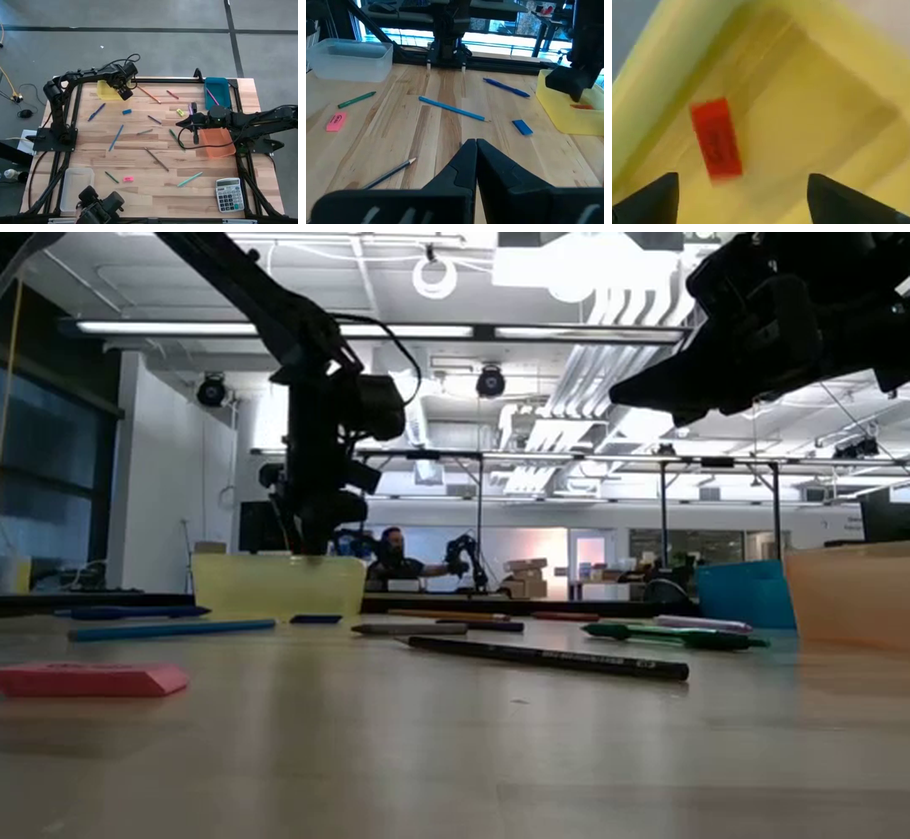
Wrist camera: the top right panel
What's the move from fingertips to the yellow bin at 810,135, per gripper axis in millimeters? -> 37 millimeters to the right, then 4 millimeters up, then 50 millimeters forward
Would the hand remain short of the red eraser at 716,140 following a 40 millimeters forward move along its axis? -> yes
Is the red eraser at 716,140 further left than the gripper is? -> yes
